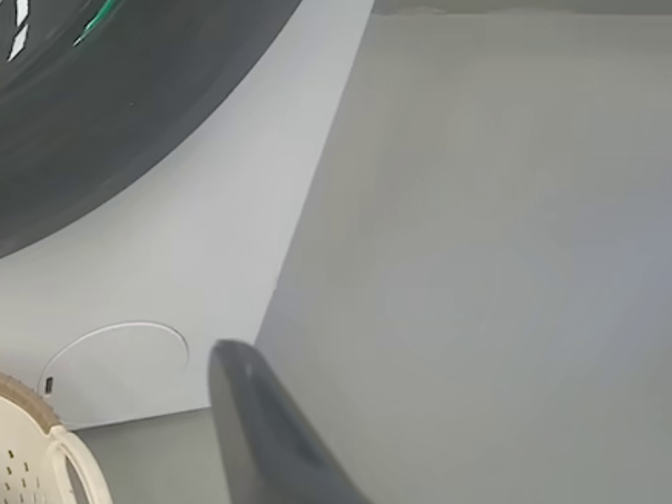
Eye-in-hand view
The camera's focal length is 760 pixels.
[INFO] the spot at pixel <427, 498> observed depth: 59.8 centimeters
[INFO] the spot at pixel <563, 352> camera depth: 77.8 centimeters
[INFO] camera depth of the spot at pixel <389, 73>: 118.1 centimeters
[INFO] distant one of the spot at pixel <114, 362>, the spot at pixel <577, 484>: the spot at pixel <577, 484>
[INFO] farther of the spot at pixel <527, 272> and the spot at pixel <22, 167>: the spot at pixel <527, 272>
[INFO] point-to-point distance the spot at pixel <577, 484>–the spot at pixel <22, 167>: 50.6 centimeters
